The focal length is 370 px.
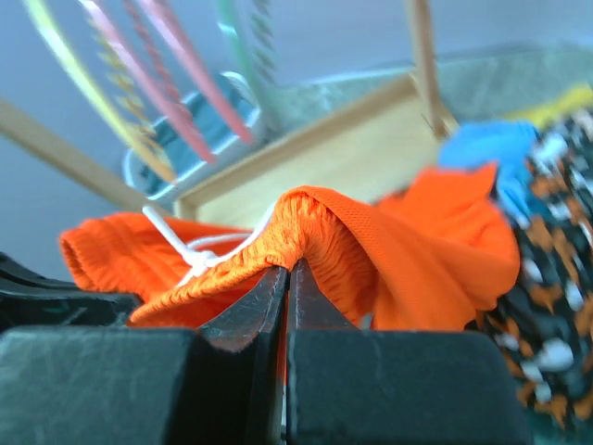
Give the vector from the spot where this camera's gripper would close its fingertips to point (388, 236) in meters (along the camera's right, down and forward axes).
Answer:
(0.042, -0.011, 0.010)

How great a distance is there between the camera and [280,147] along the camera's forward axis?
2.464 ft

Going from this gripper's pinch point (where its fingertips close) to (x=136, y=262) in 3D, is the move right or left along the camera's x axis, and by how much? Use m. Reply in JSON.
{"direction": "left", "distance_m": 0.118}

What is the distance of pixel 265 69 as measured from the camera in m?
0.91

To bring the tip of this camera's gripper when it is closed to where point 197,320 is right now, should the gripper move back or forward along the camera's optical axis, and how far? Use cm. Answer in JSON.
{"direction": "forward", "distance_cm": 5.1}

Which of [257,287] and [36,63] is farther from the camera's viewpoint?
[36,63]

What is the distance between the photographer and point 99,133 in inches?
33.22

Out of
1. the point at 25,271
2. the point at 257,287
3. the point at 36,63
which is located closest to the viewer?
the point at 257,287

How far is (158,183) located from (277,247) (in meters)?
0.82

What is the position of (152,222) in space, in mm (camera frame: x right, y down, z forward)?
(-118, 2, 284)

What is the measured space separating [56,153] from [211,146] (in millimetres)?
371

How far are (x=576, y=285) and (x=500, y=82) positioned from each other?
464 millimetres

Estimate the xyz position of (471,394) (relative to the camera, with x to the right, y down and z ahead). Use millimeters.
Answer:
(14, 14, 30)

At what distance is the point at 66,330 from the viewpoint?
3.4 cm

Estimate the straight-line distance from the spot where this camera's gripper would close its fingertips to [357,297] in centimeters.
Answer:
4.1

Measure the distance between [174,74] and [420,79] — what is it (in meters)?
0.68

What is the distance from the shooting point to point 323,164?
28.78 inches

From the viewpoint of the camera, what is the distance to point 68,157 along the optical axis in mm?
515

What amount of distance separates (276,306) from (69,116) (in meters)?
0.89

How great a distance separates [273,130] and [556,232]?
61.9 centimetres

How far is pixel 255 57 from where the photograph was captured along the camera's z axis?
879 mm

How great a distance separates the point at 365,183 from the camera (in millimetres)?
675

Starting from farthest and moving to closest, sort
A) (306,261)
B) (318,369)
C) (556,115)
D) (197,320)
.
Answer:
(556,115), (197,320), (306,261), (318,369)

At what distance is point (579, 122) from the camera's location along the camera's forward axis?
46.8 centimetres

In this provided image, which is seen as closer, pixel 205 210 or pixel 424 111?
pixel 424 111

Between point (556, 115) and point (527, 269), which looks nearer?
point (527, 269)

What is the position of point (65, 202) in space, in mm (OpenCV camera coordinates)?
(-513, -39, 777)
